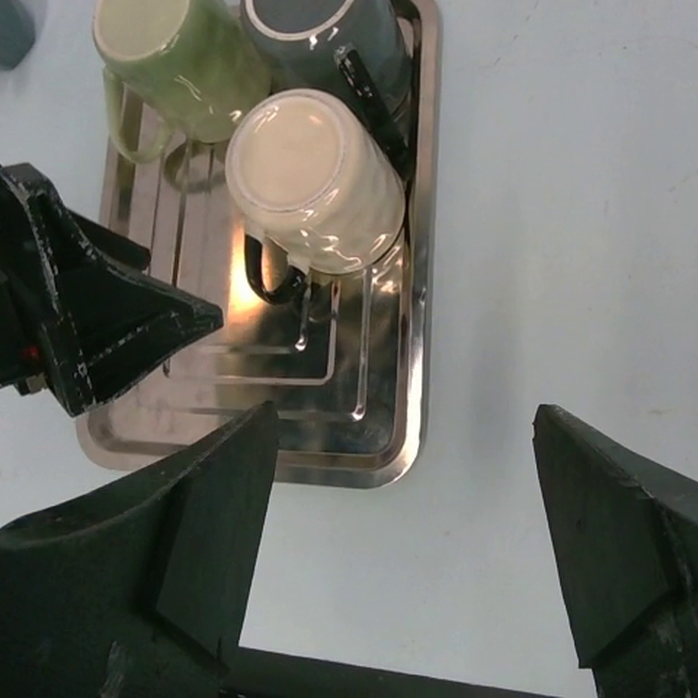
Query: Could you work out how far sideways the hand needs to shift to line up with the metal tray at x=336, y=356? Report lengths in inches. A rough figure will do.
Result: left: 2 in
Query: How far does the TCP still need to travel forward to reach the level of the mug at x=313, y=185? Report lengths in inches. A rough figure will do.
Result: 7 in
Query: In which direction and by how much should the end effector translate sideways to align with the mug at x=313, y=185? Report lengths in inches. A rough figure will do.
Result: left: 2 in
Query: Project the fingertip-to-metal tray at x=336, y=356 vector onto the approach axis: how long is it? Report lengths in inches. A rough figure will do.
Result: 6 in
